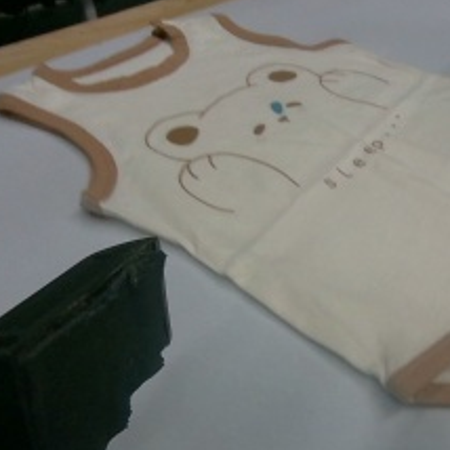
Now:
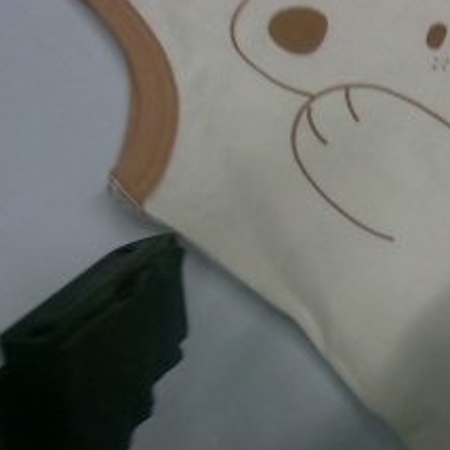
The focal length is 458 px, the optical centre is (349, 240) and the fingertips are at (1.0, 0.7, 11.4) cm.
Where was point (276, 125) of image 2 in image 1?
[170, 173]
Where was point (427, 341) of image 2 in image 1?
[252, 245]
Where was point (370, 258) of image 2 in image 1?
[221, 219]
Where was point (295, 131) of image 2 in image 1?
[181, 175]
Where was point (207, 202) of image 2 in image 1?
[133, 204]
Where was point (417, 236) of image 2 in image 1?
[247, 208]
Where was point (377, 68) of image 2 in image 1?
[226, 145]
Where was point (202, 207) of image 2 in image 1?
[131, 205]
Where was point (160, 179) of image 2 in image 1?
[108, 197]
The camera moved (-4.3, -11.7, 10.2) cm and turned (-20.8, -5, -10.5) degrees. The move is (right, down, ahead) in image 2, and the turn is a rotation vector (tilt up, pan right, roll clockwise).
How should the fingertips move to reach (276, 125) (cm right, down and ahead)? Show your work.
Match in image 1: (170, 173)
Lens distortion: small
Without the rotation = (170, 173) rotated by (20.8, 5, 10.5) degrees = (226, -43)
Disparity in y = -43 − 125 = -168 px
Pixels from centre = -43 − 240 = -283 px
Depth = (focal length × move down − pixels from centre × move ahead) ÷ disparity = (458 × (-11.7) − (-283) × 10.2) ÷ (-168) = (-5358.6 − (-2886.6)) ÷ (-168) = -2472 ÷ (-168) = 14.7 cm
Right of the camera = (x − centre x) × depth ÷ focal length = (276 − 349) × 14.7 ÷ 458 = -2.3 cm
Down from the camera = (y − centre y) × depth ÷ focal length = (125 − 240) × 14.7 ÷ 458 = -3.7 cm
Offset = (right, down, depth) − fingertips = (-2.3, -3.7, 14.7) − (1.0, 0.7, 11.4) = (-3.3, -4.4, 3.3) cm
If I closed now, would that point be between the fingertips? no
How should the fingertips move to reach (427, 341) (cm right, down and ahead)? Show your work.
Match in image 1: (252, 245)
Lens distortion: small
Without the rotation = (252, 245) rotated by (20.8, 5, 10.5) degrees = (305, 58)
Disparity in y = 58 − 341 = -283 px
Pixels from centre = 58 − 240 = -182 px
Depth = (focal length × move down − pixels from centre × move ahead) ÷ disparity = (458 × (-11.7) − (-182) × 10.2) ÷ (-283) = (-5358.6 − (-1856.4)) ÷ (-283) = -3502.2 ÷ (-283) = 12.4 cm
Right of the camera = (x − centre x) × depth ÷ focal length = (427 − 349) × 12.4 ÷ 458 = 2.1 cm
Down from the camera = (y − centre y) × depth ÷ focal length = (341 − 240) × 12.4 ÷ 458 = 2.7 cm
Offset = (right, down, depth) − fingertips = (2.1, 2.7, 12.4) − (1.0, 0.7, 11.4) = (1.1, 2.0, 1.0) cm
If I closed now, would that point be between the fingertips? no
